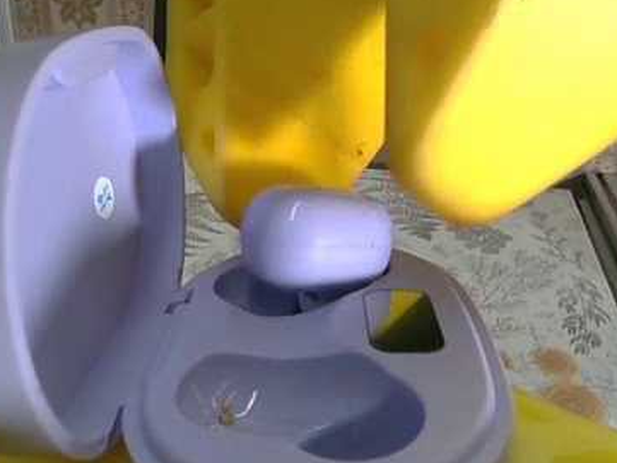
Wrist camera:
Query: In this photo, does the point at column 364, row 38 lie less than 5.1 cm from the point the shot was taken from? Answer yes or no.
Result: no
Query: So how much further back is the point at column 228, row 86 than the point at column 14, row 137, then? (Unit: centimetres) Number only.
Result: 5.0
Query: Estimate the real-world distance between the point at column 70, row 120 and the point at column 364, row 38. (Unit: centimetres) Number only.
Result: 6.2
Query: How far does the camera sit from the point at column 527, row 187? (Unit: centimetres) Number only.
Result: 7.1
